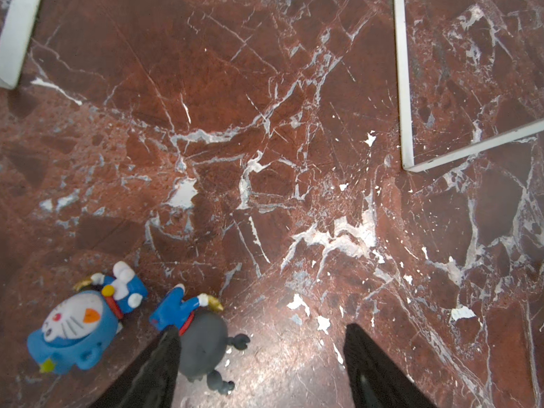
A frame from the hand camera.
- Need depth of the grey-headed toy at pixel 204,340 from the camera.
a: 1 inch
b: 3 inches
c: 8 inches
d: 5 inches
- d
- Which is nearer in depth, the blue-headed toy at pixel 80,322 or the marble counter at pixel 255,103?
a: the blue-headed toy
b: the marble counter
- a
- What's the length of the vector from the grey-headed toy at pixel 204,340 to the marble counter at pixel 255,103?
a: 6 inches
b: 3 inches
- a
